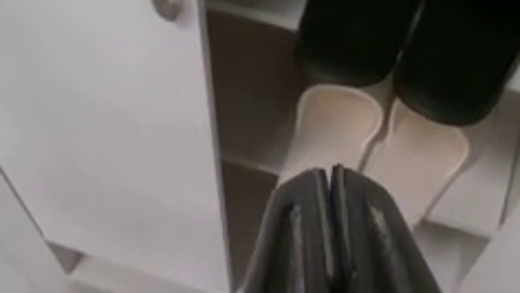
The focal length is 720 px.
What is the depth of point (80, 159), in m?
0.759
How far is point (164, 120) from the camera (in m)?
0.638
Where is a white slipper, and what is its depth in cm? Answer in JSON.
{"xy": [417, 159], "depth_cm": 79.3}
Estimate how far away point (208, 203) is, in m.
0.760
